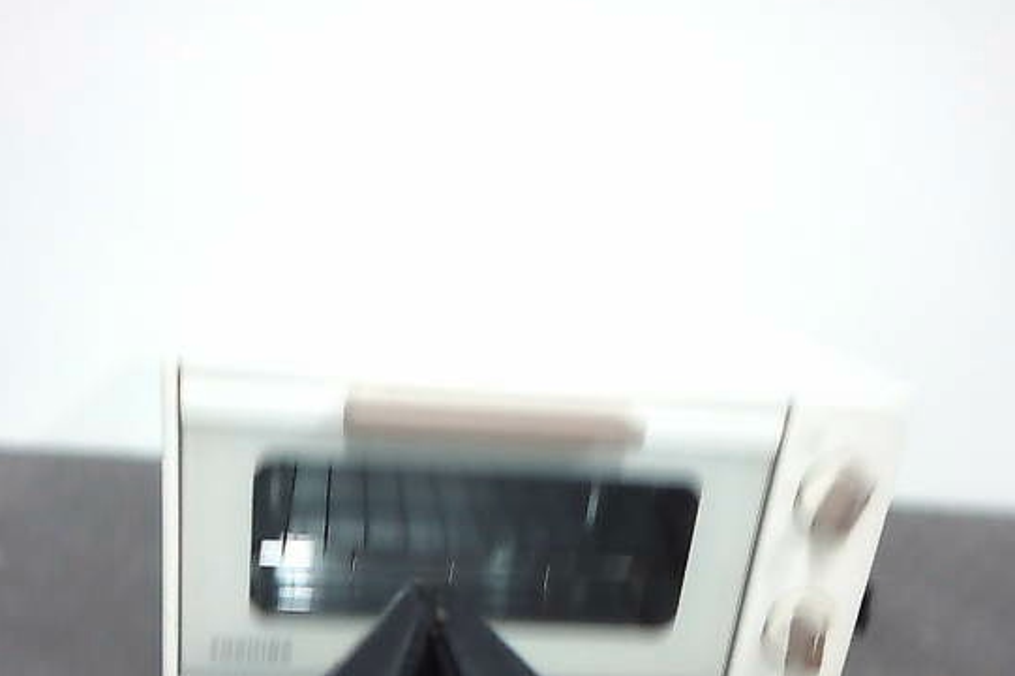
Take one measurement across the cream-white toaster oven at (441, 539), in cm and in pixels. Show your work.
Physical size ≈ 35.2 cm
Edge pixels: (164, 536), (877, 544)
Size in the image = sqrt((877 - 164)^2 + (544 - 536)^2) = 713 px
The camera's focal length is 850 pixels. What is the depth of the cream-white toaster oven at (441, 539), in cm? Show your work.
Depth = focal length * physical size / size in the image = 850 * 35.2 / 713 = 42.0 cm
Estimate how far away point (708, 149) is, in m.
0.74
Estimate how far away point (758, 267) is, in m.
0.78
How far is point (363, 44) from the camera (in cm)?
70.0
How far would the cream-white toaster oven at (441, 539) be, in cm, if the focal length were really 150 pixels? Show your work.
Depth = focal length * physical size / size in the image = 150 * 35.2 / 713 = 7.4 cm
